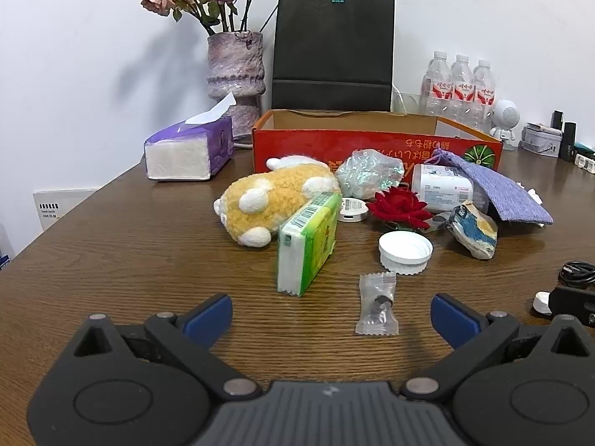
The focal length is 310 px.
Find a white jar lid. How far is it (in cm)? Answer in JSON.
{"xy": [405, 252], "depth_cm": 22.3}
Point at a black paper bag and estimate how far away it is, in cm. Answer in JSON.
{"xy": [334, 51], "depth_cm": 58.5}
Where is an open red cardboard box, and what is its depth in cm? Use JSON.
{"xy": [376, 145], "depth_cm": 35.7}
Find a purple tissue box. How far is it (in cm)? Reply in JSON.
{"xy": [190, 150], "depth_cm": 37.2}
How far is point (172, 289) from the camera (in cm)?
19.6
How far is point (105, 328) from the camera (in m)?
0.07
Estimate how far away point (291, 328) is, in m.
0.17
